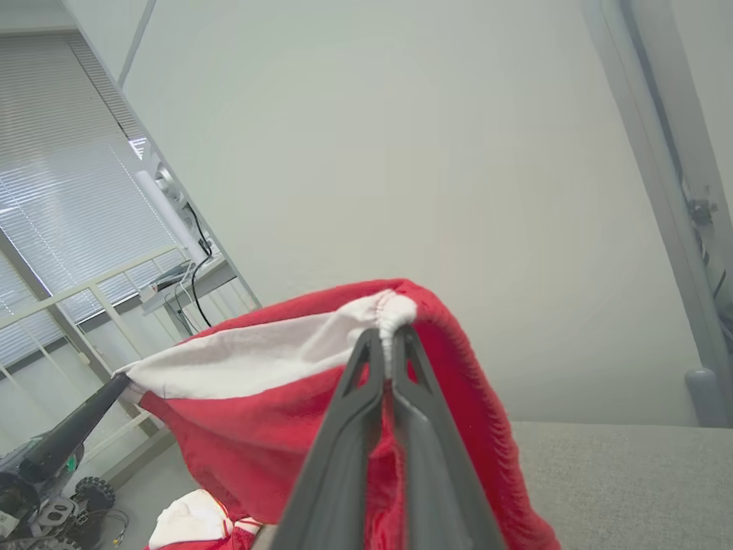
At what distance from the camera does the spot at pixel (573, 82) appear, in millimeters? That's 373 mm.
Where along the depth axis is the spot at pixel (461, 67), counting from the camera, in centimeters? Close to 43.0 cm.
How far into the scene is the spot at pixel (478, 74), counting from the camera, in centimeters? Looks like 42.3 cm.
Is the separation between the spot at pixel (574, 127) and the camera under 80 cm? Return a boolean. True
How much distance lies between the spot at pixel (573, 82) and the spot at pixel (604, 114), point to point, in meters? About 0.044 m, straight-line.
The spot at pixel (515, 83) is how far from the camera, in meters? The camera is 0.406 m from the spot at pixel (515, 83).
